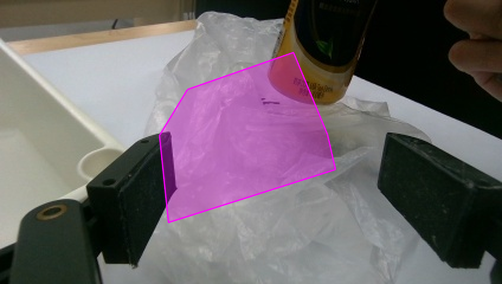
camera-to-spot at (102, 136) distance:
10.3 centimeters.
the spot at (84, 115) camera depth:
11.2 centimeters.
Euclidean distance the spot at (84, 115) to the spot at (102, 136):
1.9 centimeters.
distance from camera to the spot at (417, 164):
8.3 centimeters.
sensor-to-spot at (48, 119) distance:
13.9 centimeters.
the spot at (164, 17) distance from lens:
166.6 centimeters.
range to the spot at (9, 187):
16.5 centimeters.
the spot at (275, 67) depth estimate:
17.8 centimeters.
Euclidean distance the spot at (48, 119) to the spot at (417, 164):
17.5 centimeters.
